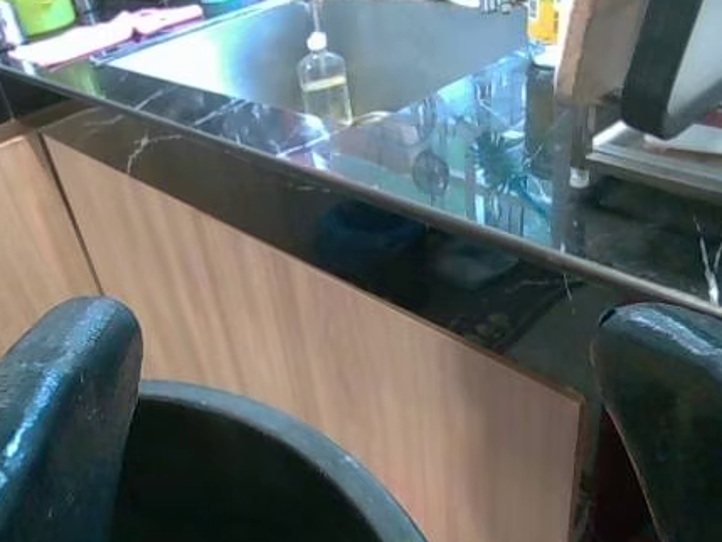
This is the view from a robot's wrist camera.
Depth-wise, of point (61, 32) and point (652, 393), the nearer is point (652, 393).
From where the picture was taken, the sink @ (389, 44) is about 1115 millimeters away.
The distance of the sink @ (389, 44) from point (307, 478) is about 1012 millimeters.
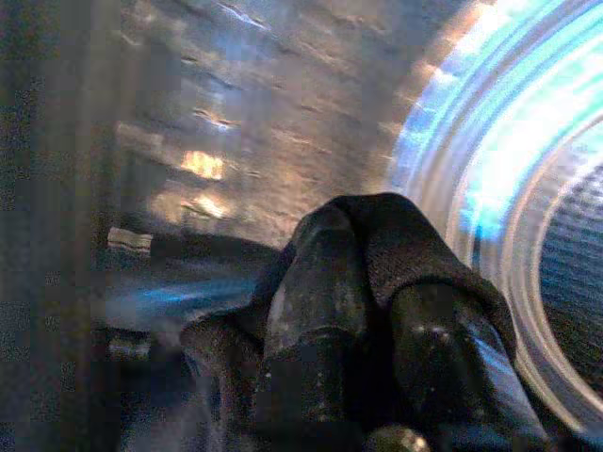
Depth-wise, of point (486, 195) and the black garment @ (386, 246), the nearer is the black garment @ (386, 246).
From where the picture was taken, the shiny drum wall @ (282, 103) is about 370 millimeters away.
The distance of the shiny drum wall @ (282, 103) from point (486, 195) is about 254 millimeters.
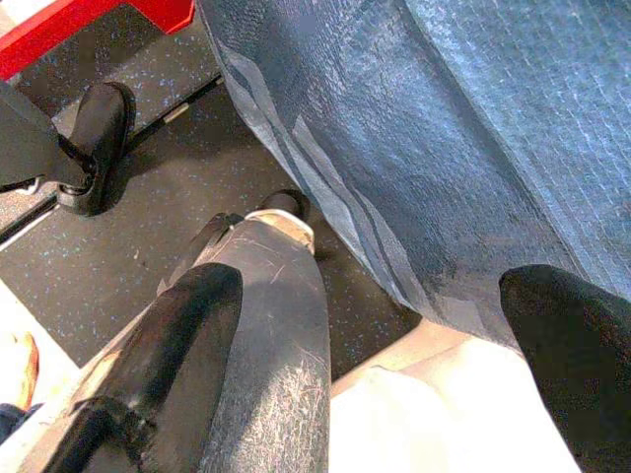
Depth-wise, of the dark speckled floor @ (128, 227) and point (506, 223), the nearer is point (506, 223).
From where the picture was taken, point (585, 185) is about 102 millimeters away.
The distance of the dark speckled floor @ (128, 227) from point (506, 223) is about 582 millimeters.
